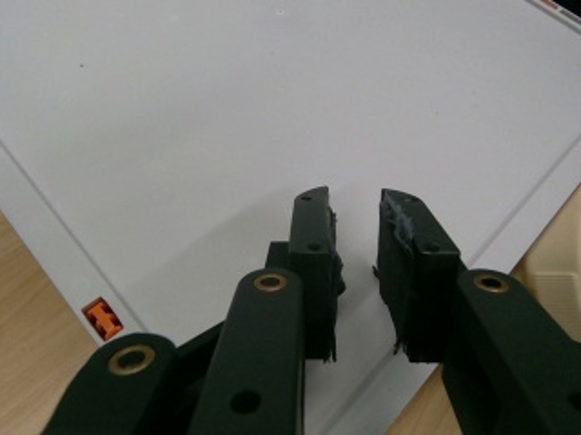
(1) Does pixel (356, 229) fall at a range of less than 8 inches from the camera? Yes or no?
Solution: yes
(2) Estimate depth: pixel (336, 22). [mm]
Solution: The z-distance from the camera to pixel (336, 22) is 164 millimetres.
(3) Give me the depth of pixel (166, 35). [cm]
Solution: In this image, the depth of pixel (166, 35) is roughly 14.8 centimetres.
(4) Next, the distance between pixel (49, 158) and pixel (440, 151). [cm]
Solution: Pixel (440, 151) lies at a distance from pixel (49, 158) of about 12.2 centimetres.
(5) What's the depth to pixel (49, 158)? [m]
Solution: Relative to the camera, pixel (49, 158) sits at a depth of 0.116 metres.
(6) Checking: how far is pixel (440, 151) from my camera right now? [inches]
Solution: The z-distance from the camera to pixel (440, 151) is 5.3 inches.
